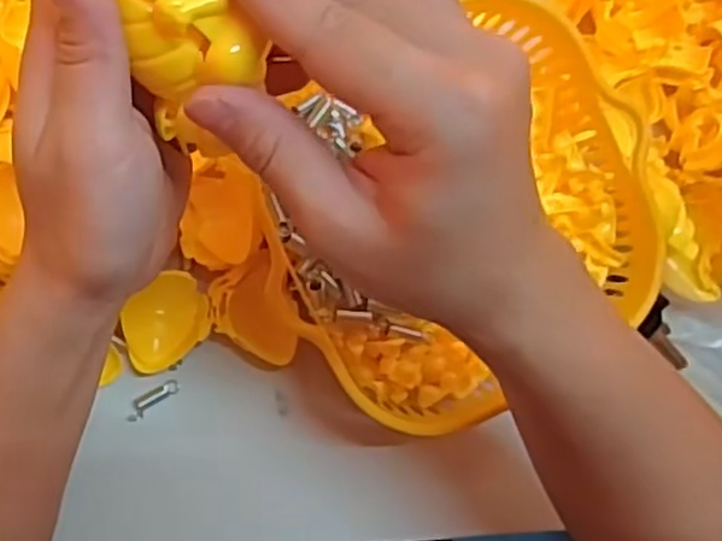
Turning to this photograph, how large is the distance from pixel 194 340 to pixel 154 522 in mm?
93

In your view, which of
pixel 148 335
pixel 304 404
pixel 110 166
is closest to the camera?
pixel 110 166

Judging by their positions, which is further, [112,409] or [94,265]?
[112,409]

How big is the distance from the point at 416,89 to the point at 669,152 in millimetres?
288

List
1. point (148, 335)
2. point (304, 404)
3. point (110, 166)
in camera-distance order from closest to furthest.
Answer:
1. point (110, 166)
2. point (148, 335)
3. point (304, 404)

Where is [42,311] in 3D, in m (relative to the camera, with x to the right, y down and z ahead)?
(-0.104, 0.013, 0.246)

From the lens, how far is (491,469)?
43.4 centimetres

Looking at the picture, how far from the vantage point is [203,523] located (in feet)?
1.264

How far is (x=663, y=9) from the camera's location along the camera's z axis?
43.6 centimetres

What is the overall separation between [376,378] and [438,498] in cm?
10.3

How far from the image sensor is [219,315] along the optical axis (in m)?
0.365

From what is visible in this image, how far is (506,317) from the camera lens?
25.5 centimetres

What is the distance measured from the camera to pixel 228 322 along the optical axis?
0.366 m

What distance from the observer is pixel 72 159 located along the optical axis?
21.9 cm

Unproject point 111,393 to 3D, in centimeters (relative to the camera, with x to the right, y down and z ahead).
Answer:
(-12.0, 5.9, 36.4)

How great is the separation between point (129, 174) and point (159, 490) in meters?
0.206

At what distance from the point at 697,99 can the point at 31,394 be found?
0.371 meters

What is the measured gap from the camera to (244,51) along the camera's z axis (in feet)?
0.747

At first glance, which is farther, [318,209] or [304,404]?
[304,404]

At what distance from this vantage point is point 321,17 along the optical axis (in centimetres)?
21.2

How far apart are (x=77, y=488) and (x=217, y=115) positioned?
216mm

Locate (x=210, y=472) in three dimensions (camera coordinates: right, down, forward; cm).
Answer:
(-7.6, 10.2, 38.8)
